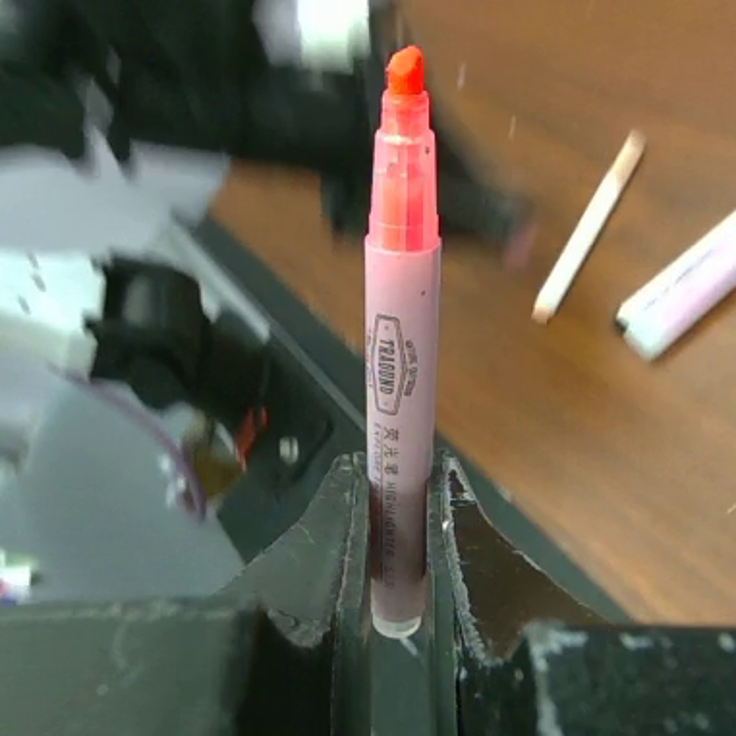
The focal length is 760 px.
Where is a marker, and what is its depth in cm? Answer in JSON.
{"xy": [725, 261], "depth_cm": 39.2}
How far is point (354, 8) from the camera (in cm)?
40.1
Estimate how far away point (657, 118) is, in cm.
47.1
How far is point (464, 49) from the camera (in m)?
0.618
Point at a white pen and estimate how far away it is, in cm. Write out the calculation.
Pixel: (586, 230)
Endpoints: (536, 322), (641, 134)
Size in pixels = √((641 − 536)² + (322 − 134)²) = 215 px
True size ≈ 13.7 cm
Depth = focal length × true size / size in pixels = 760 × 13.7 / 215 = 48.4 cm
